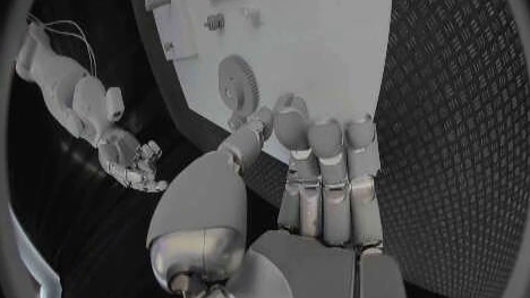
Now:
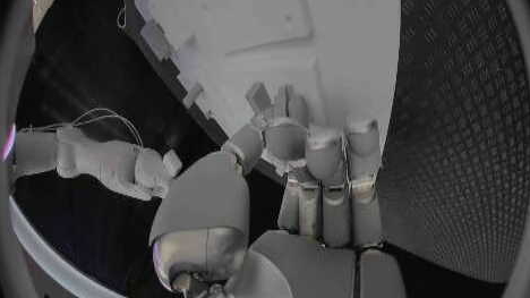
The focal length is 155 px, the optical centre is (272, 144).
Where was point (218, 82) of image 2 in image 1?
out of view
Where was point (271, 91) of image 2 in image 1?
out of view
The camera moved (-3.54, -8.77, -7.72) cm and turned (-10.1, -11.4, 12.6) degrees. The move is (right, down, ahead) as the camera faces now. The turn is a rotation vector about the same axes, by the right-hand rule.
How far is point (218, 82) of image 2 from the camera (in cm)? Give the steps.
Match in image 1: out of view, so can't triangulate
Estimated depth ~ 21.3 cm
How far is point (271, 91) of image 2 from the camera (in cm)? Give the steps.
Match in image 1: out of view, so can't triangulate
Estimated depth ~ 14.1 cm
